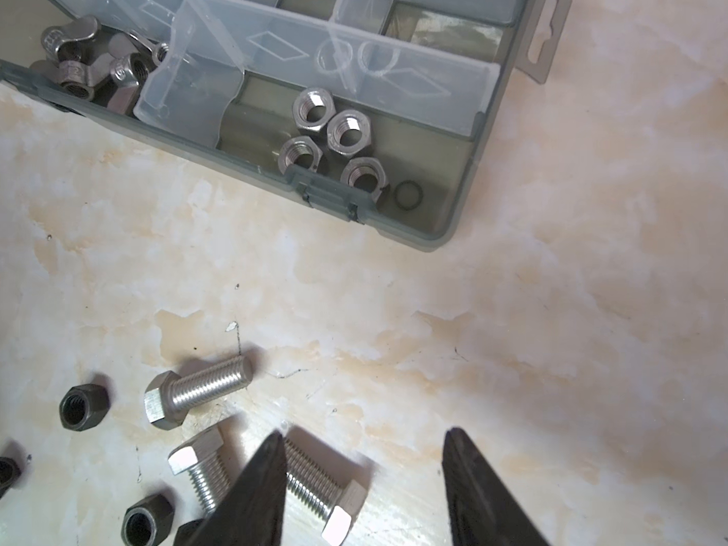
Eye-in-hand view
If the picture were mirrored top-to-bottom, would the silver screw at <173, 394> then sit nearer the bottom edge than the silver nut at <314, 108>?
Answer:
No.
If every pixel's x is replaced by image width minus x, does the silver screw at <173, 394> then sit to the left or right of the silver nut at <314, 108>?
Answer:
Right.
Would tapping the silver screw at <173, 394> from the right move it closer to the middle of the image?
Answer:
No.
If this photo were mirrored horizontally, which would appear on the right, the silver nut at <314, 108> or the black nut at <84, 405>?
Answer:
The black nut.
Of the left or right border of the picture, which does the black nut at <84, 405> sit away from?
Answer:
Right.
Picture a shutter sliding up over the image from the bottom. Which gets covered first: the silver screw at <173, 394> or the silver nut at <314, 108>?
Answer:
The silver screw.
